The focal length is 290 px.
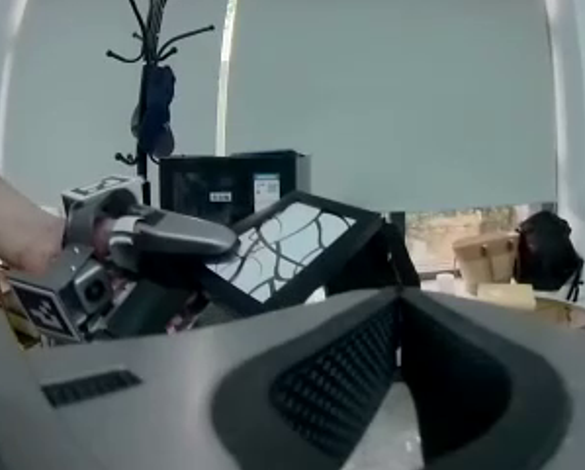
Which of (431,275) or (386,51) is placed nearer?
(386,51)

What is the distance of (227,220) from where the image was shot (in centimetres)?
82.0

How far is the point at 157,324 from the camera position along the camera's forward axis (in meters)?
0.247

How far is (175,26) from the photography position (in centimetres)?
130.6

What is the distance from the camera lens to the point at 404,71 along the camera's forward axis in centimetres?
113.5

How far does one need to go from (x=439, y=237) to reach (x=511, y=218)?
19.76 inches

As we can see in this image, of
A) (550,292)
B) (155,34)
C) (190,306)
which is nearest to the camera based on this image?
(190,306)

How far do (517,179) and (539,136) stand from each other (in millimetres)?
268

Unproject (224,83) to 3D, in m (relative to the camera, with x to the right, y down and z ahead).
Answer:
(-0.359, -0.678, 1.320)

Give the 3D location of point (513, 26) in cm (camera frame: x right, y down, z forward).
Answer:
(107.4, -102.6, 94.1)

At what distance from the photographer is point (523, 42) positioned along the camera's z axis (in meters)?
0.954

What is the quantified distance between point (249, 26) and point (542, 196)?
1742 mm

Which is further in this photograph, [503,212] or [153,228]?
[503,212]

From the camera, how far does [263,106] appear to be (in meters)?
1.306

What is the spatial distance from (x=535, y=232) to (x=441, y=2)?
1.231 m

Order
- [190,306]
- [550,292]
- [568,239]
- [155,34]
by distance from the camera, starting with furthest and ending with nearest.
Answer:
[550,292] > [568,239] > [155,34] > [190,306]

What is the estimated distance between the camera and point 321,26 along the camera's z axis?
1.155m

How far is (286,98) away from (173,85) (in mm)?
554

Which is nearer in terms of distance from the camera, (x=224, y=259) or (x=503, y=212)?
(x=224, y=259)

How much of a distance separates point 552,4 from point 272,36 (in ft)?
5.056

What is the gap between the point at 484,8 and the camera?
95.3cm

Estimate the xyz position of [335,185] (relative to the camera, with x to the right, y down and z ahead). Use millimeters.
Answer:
(188, -220, 1336)

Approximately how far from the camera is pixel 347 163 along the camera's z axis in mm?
1300
